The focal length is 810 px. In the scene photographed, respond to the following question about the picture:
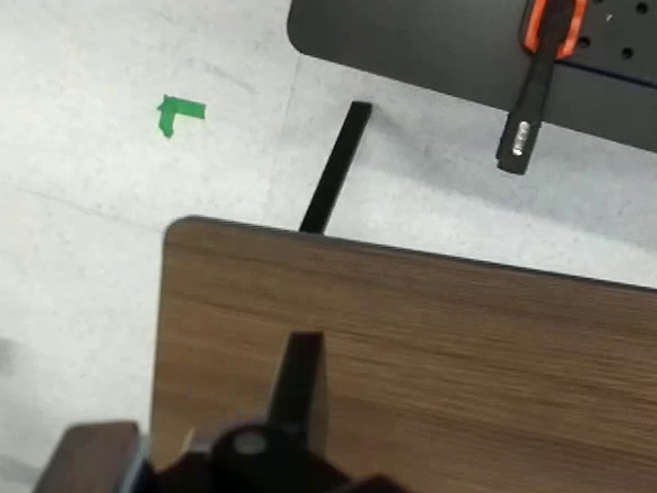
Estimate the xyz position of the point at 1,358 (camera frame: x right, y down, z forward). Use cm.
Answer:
(-62.5, 21.9, 163.3)

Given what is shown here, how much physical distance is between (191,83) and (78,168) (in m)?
0.267

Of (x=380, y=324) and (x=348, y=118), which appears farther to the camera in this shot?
(x=348, y=118)

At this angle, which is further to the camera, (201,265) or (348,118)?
(348,118)

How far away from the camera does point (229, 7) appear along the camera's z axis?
1367mm

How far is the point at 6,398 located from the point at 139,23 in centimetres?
77.8

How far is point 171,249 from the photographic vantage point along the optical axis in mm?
602

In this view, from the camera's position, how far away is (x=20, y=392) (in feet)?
5.376

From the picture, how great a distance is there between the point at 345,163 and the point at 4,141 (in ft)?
2.372

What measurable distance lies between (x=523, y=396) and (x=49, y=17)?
1.199 m

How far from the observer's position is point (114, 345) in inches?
61.37

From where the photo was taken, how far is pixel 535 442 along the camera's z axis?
55.5 cm

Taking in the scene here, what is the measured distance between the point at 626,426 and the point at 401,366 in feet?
0.532

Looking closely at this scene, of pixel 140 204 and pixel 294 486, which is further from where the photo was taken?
pixel 140 204

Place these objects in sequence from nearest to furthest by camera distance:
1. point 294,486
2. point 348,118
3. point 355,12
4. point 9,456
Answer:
point 294,486
point 355,12
point 348,118
point 9,456

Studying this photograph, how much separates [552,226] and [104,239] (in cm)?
80.1

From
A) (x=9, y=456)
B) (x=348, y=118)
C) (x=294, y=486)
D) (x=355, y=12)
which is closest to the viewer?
(x=294, y=486)

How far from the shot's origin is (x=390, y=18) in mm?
516

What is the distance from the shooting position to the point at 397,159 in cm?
133.6

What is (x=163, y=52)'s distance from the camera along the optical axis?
55.68 inches

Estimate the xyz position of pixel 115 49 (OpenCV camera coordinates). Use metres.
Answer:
(-0.358, -0.335, 1.437)

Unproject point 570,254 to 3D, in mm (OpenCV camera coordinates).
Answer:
(395, 12, 1287)

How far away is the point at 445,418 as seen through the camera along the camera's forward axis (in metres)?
0.571
